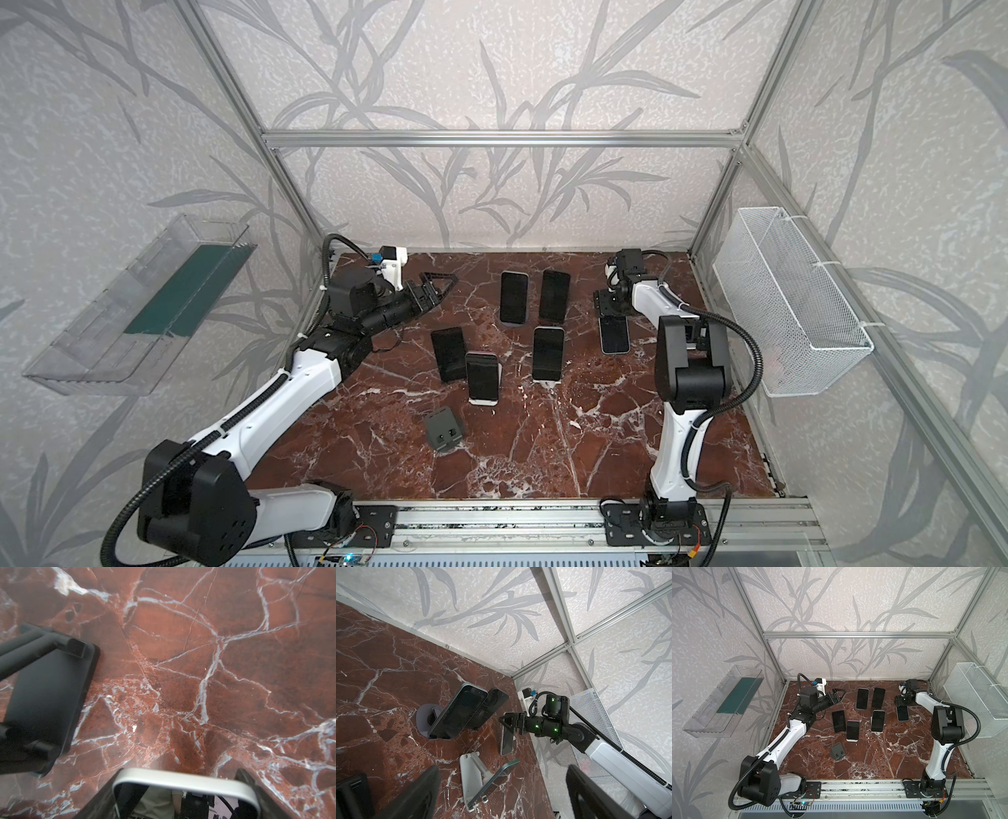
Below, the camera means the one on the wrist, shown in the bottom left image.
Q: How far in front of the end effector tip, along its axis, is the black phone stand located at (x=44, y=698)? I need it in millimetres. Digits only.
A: 67
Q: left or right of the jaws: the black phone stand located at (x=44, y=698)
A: left
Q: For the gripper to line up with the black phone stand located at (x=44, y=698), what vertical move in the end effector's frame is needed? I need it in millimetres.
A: 20 up
